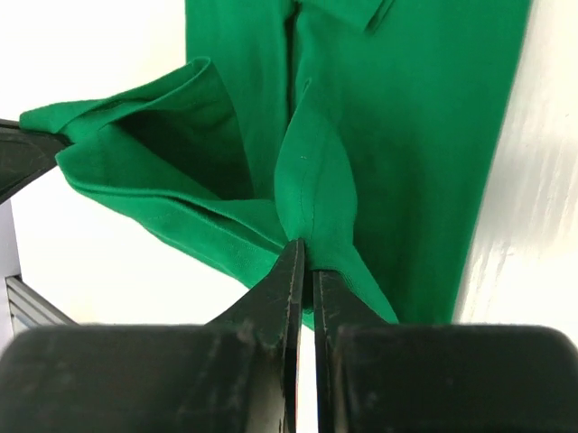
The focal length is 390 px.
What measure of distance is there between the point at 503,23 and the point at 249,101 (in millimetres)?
153

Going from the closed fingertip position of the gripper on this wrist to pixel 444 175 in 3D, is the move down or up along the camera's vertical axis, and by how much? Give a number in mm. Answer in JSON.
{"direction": "up", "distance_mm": 39}

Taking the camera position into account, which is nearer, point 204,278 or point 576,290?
point 576,290

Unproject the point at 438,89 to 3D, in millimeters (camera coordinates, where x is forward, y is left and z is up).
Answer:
(197, -78, 66)

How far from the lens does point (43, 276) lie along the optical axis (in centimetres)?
61.9

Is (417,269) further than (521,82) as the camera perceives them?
Yes

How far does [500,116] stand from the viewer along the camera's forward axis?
0.181m

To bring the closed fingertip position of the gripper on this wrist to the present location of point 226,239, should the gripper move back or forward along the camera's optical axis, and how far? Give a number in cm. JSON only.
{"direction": "forward", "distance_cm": 3.3}

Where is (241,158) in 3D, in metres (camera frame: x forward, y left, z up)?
(0.249, 0.029, 0.037)

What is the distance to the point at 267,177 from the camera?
255mm

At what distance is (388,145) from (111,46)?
30.8 cm

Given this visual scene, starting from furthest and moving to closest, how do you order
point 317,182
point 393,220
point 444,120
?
point 393,220
point 444,120
point 317,182

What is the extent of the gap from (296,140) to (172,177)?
0.079 meters

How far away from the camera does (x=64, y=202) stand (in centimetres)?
51.8

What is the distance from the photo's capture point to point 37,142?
22.1 centimetres

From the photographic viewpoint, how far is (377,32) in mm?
210

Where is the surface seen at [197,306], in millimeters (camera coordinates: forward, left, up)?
(375, 86, -85)

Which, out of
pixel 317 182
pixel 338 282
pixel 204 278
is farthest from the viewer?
pixel 204 278

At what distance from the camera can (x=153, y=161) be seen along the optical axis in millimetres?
208

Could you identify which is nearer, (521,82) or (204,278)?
(521,82)

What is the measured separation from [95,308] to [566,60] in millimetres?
550

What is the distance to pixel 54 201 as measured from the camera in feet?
1.771

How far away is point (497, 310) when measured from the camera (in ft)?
0.661

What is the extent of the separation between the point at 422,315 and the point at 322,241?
11.8 centimetres

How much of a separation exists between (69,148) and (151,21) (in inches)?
7.52

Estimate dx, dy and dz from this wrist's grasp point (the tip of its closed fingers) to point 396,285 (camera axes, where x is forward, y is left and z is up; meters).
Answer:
(0.075, -0.054, -0.023)

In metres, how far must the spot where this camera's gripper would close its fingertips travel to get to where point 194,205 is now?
0.067
